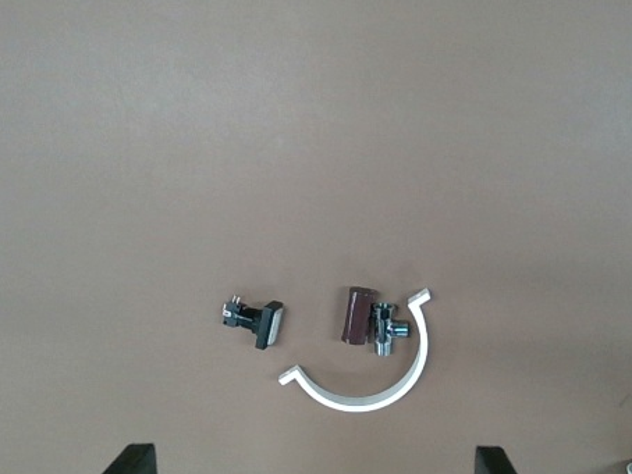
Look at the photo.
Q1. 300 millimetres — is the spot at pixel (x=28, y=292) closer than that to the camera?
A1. no

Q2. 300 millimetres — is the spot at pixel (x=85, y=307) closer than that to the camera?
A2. no

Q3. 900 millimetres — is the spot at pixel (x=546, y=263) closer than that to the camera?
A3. yes

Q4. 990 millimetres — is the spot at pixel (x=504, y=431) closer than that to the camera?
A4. yes

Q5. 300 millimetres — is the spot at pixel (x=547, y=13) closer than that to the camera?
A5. no

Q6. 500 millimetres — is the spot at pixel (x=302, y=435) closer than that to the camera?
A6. no

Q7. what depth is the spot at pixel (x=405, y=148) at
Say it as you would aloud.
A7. five hundred eighty-seven millimetres

